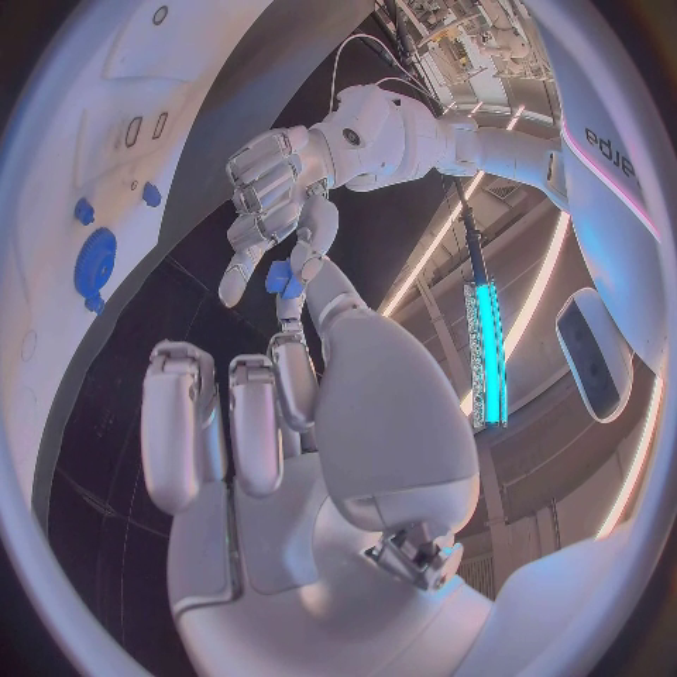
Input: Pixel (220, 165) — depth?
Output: Approximately 31.7 cm
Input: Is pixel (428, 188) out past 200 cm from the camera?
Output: Nope
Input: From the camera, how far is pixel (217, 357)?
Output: Approximately 74.3 cm
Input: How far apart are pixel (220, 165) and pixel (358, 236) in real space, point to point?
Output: Approximately 84.2 cm
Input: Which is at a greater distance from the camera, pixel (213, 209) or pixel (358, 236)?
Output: Pixel (358, 236)
